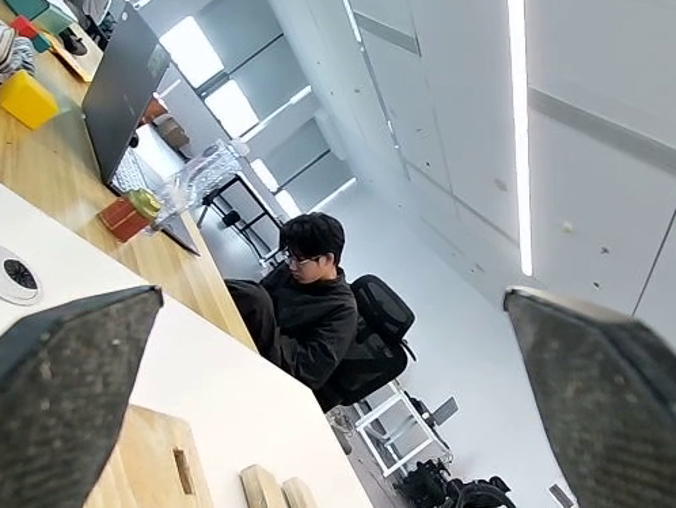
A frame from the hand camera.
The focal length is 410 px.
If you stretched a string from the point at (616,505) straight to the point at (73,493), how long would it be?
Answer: Straight line: 82 mm.
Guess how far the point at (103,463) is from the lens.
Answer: That's 71 mm.
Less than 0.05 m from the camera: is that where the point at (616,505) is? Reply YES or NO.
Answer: NO
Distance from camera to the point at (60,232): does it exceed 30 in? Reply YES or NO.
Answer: NO
